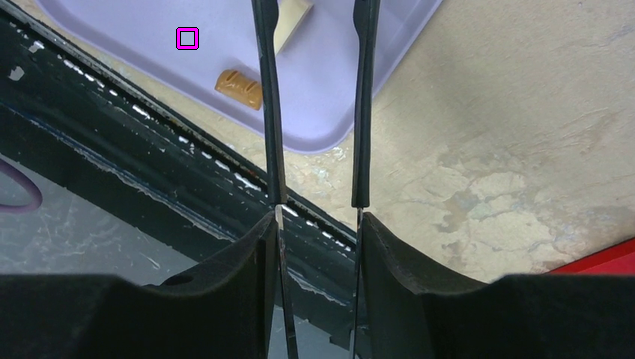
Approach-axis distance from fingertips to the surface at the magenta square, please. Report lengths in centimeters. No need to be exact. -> 13
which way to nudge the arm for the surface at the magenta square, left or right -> left
